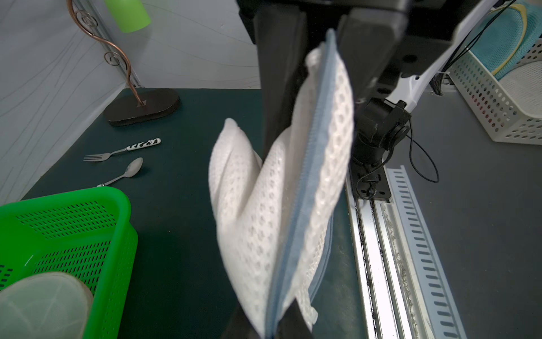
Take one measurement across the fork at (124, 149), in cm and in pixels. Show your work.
Real size ≈ 19.1 cm
Opposite edges: (83, 160), (160, 141)
Size in pixels = sqrt((160 - 83)^2 + (160 - 141)^2) = 79 px
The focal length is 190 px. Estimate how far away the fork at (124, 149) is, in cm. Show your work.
Distance = focal length * real size / size in pixels = 190 * 19.1 / 79 = 45.9 cm
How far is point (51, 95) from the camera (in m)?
0.49
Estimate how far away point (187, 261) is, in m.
0.33
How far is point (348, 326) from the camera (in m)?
0.27
